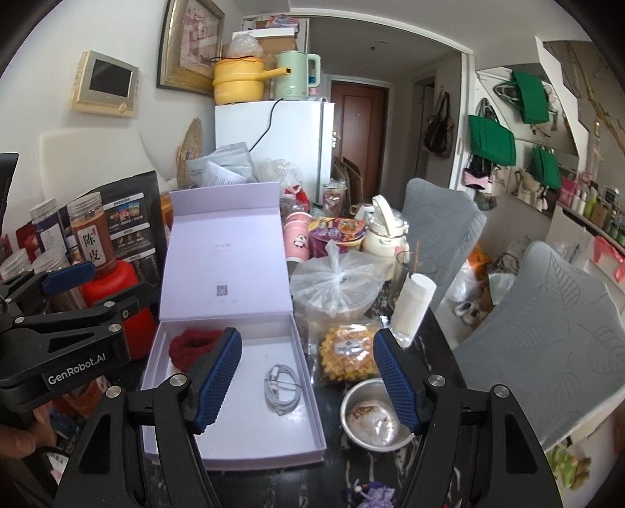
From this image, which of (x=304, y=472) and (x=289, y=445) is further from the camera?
(x=289, y=445)

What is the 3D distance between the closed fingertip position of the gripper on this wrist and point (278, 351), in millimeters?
266

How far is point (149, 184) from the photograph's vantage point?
33.5 cm

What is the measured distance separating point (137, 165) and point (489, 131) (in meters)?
2.01

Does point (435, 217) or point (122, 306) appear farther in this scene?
point (435, 217)

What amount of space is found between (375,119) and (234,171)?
3553 millimetres

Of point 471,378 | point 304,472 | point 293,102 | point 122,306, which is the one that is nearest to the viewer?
point 122,306

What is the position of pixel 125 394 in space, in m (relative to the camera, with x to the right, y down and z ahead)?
(-0.067, 0.047, 0.060)

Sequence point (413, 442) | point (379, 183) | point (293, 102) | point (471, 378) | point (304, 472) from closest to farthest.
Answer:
point (304, 472) → point (413, 442) → point (471, 378) → point (293, 102) → point (379, 183)

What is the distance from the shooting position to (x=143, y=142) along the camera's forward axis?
0.52 meters

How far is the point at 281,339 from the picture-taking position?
0.39 meters

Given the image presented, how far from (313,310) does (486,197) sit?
199.8 centimetres

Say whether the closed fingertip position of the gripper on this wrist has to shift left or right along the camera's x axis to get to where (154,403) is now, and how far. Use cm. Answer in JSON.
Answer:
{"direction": "left", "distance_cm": 5.4}

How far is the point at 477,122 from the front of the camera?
115.4 centimetres

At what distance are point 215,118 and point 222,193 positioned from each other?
0.67 m

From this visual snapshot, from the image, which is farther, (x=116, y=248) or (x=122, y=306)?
(x=116, y=248)

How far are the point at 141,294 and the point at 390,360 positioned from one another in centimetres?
15.4

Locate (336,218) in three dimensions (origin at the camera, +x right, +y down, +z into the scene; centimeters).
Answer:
(7.3, -12.2, 59.5)

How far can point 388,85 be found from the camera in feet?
8.96

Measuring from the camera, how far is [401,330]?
1.223 feet

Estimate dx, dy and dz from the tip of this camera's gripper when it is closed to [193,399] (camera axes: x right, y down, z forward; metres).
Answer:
(-0.042, 0.010, -0.060)

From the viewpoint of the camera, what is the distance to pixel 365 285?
0.37m

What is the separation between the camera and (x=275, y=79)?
0.81 meters

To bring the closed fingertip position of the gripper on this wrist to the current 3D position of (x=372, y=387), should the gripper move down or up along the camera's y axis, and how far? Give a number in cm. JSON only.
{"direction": "down", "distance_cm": 11.8}

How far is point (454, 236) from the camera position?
0.56 meters

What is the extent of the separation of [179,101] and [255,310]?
84.9 centimetres

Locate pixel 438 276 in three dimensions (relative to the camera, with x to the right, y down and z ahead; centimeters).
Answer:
(36.1, 2.6, 59.3)
